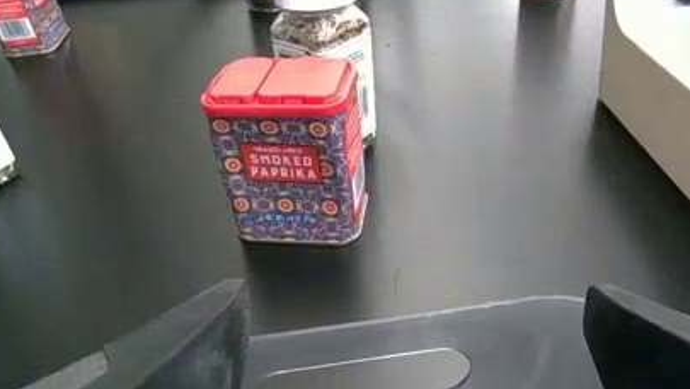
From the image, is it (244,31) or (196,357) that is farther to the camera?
(244,31)

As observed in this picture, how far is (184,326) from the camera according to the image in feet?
0.280

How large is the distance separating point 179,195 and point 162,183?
0.066 ft

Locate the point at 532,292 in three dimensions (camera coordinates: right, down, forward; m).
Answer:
(0.088, 0.046, 0.258)

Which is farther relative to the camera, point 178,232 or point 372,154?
point 372,154

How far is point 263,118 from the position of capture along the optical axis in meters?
0.253

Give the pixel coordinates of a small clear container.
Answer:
(355,383)

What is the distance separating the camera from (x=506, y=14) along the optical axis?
1.802 ft

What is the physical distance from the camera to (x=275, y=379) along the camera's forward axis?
0.767 ft

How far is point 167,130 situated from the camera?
41.2 cm

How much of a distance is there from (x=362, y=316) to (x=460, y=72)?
10.30 inches

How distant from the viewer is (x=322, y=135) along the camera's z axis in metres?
0.253

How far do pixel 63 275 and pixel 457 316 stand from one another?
0.234 metres

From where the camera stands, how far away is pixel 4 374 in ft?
0.813

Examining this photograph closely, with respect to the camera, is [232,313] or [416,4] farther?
[416,4]

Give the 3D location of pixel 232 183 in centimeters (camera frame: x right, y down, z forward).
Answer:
(-5.6, -0.5, 28.1)

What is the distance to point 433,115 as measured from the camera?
15.68 inches

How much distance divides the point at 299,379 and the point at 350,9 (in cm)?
19.7
